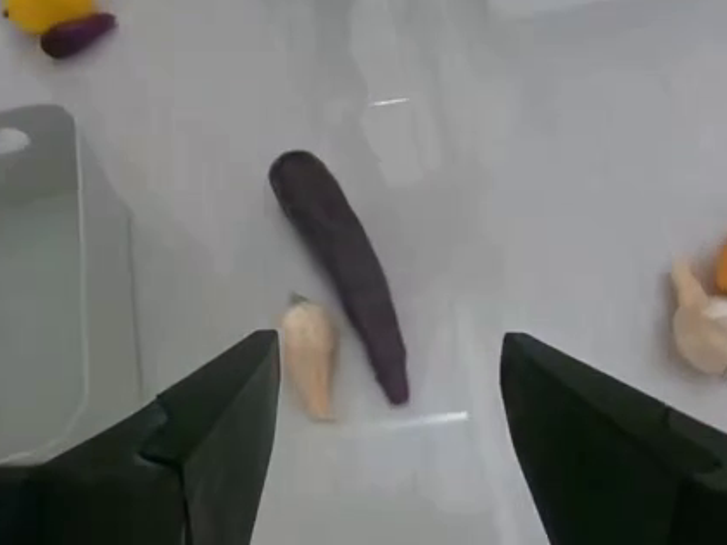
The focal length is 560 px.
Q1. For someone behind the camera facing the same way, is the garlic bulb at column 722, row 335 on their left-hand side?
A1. no

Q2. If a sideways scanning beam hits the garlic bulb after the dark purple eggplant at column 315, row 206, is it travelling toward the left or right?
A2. right

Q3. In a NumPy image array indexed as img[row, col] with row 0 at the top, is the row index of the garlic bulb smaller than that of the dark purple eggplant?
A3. no

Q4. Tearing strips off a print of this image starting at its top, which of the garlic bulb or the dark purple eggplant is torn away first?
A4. the dark purple eggplant

